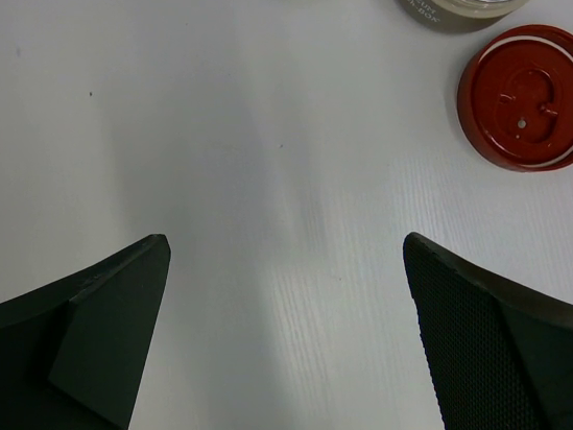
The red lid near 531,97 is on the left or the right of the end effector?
right

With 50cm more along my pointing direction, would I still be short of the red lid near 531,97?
No

